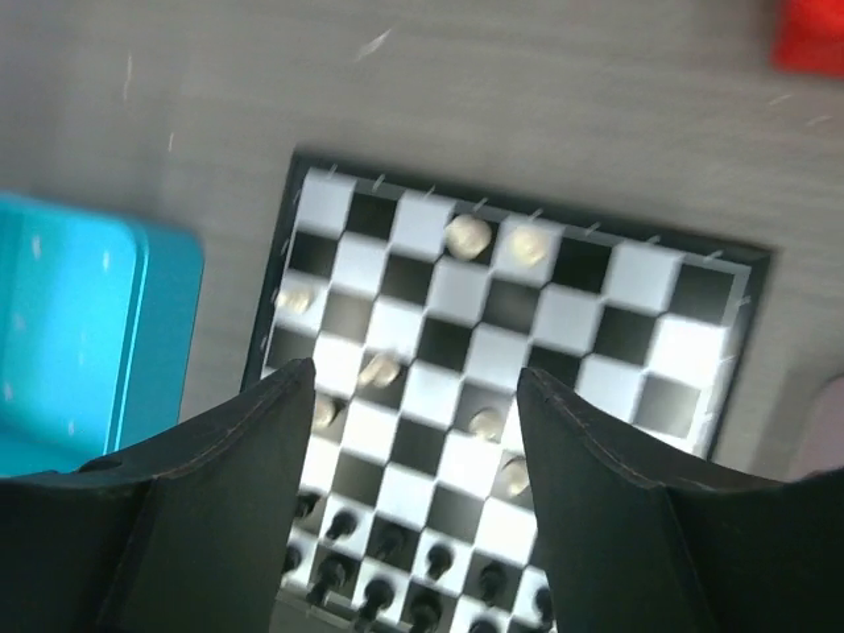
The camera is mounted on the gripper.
1. Is the target, the small cream plastic pawn near (x=467, y=234), left or right of where the fingers are?
right
2. Is the target, the blue bin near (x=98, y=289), left or right of where the fingers are?
left
3. Is the target, the board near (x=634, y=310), left or right of where the fingers are?
right
4. Forward gap along the gripper's pointing direction between gripper tips and the board?
98 mm
